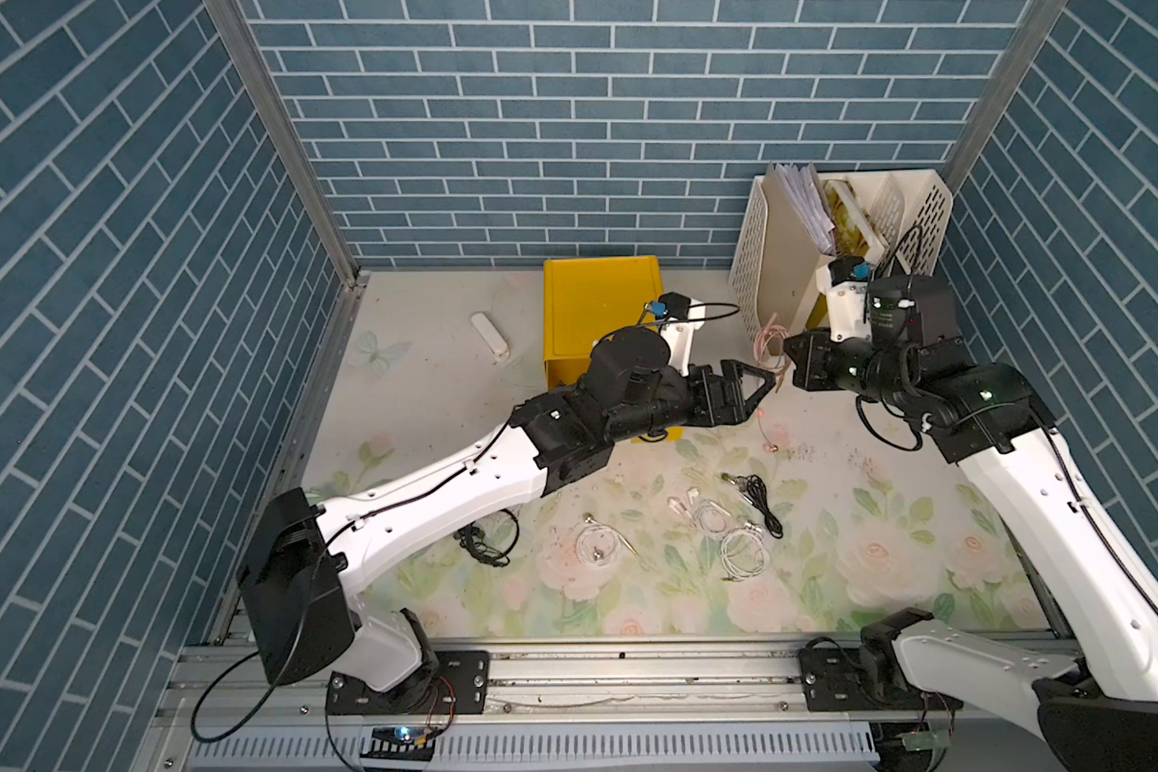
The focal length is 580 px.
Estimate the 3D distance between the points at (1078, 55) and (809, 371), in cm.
65.5
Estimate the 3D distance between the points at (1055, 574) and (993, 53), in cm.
84.1
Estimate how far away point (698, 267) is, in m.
1.281
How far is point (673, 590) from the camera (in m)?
0.832
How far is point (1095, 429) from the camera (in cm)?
78.0
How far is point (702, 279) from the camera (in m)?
1.218
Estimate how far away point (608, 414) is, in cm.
53.2
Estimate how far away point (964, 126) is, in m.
1.018
